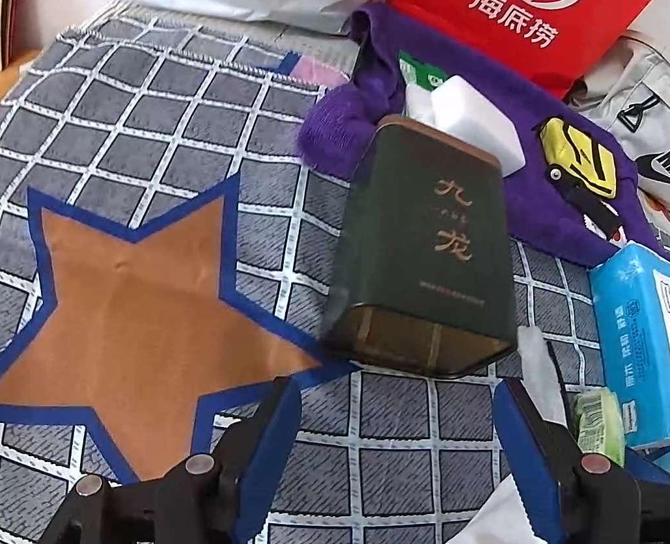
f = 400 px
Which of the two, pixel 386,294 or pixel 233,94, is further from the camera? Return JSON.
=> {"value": "pixel 233,94"}
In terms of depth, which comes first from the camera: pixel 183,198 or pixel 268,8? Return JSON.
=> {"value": "pixel 183,198"}
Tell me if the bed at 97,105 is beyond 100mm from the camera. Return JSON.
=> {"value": true}
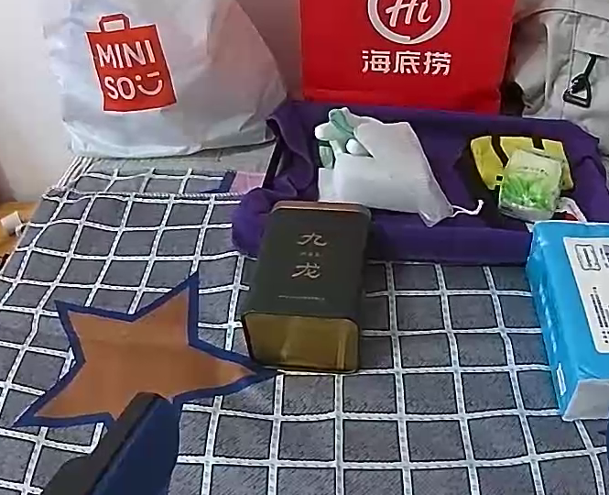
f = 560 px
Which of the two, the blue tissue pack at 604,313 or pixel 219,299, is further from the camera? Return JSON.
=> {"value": "pixel 219,299"}
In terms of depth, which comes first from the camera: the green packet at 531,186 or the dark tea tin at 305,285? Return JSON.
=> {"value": "dark tea tin"}
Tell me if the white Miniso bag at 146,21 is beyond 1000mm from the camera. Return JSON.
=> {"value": false}
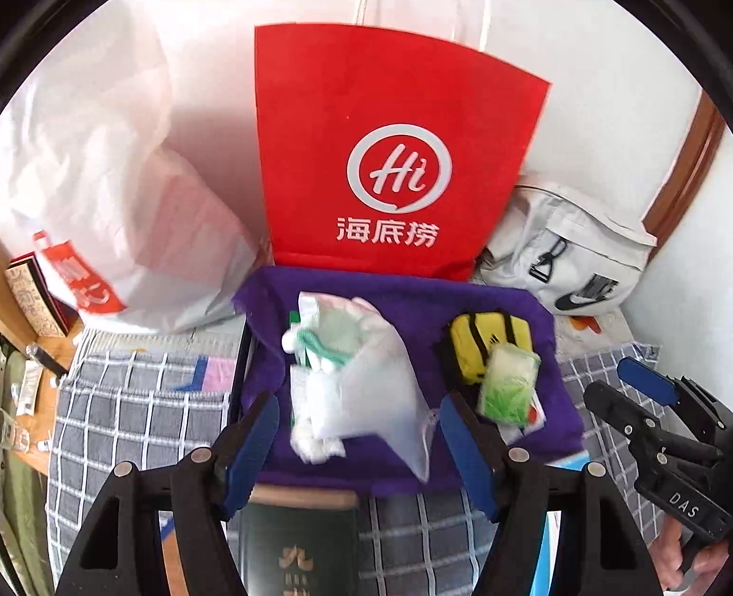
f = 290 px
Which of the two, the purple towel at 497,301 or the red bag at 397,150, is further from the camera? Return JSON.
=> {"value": "purple towel"}
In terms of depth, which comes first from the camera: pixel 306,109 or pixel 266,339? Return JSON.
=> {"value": "pixel 306,109"}
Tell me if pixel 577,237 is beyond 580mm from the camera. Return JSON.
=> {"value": false}
